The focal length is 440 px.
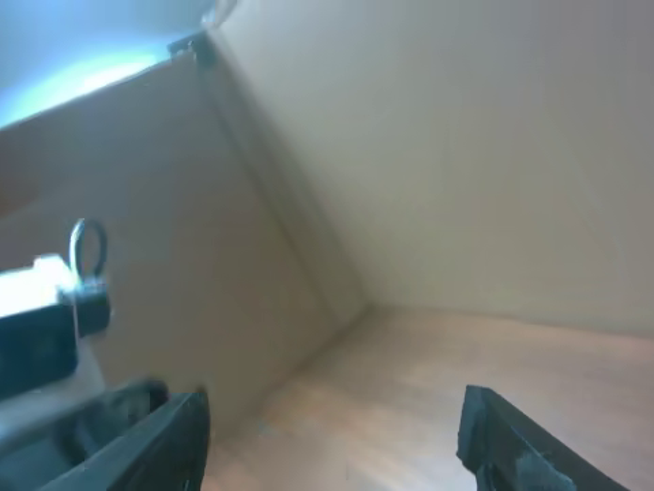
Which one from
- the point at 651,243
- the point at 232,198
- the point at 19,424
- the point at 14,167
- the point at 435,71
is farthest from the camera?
the point at 232,198

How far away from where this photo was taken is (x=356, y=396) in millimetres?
850

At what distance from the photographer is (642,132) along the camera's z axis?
49.4 centimetres

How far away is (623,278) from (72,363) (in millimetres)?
675

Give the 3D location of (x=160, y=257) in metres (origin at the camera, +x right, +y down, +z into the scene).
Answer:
(-0.353, 0.025, 0.949)

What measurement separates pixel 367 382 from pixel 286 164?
543 millimetres

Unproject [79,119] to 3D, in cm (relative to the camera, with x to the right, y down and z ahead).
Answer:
(-50.1, -25.6, 90.7)

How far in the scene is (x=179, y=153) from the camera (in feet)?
3.23

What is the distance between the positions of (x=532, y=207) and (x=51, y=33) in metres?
1.96

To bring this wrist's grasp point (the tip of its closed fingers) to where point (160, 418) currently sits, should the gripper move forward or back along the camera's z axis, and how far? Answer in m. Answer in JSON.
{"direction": "back", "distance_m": 0.019}

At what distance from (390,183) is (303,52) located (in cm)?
30.2

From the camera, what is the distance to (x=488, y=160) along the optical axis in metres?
0.67

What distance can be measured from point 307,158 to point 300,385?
0.51 meters

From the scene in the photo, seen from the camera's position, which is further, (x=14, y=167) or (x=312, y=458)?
(x=14, y=167)

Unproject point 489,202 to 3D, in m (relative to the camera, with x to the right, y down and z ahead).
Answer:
(0.266, -0.070, 0.711)

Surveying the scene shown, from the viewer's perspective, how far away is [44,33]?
176.9 centimetres

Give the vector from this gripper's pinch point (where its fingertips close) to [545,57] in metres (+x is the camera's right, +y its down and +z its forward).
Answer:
(0.266, -0.264, 0.434)

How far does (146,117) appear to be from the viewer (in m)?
0.96

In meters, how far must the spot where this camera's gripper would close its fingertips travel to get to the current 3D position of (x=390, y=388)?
0.77

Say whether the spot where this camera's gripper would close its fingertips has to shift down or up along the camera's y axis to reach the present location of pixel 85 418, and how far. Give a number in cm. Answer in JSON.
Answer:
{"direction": "down", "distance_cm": 3.8}

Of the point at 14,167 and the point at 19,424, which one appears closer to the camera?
the point at 19,424

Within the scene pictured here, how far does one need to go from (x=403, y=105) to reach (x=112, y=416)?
663 millimetres

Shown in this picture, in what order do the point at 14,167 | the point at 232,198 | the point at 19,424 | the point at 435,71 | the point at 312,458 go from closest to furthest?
1. the point at 19,424
2. the point at 435,71
3. the point at 312,458
4. the point at 14,167
5. the point at 232,198

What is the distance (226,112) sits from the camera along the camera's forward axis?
40.86 inches

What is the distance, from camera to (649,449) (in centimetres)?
48.1

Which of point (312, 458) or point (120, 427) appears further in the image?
point (312, 458)

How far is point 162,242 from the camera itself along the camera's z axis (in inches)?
37.51
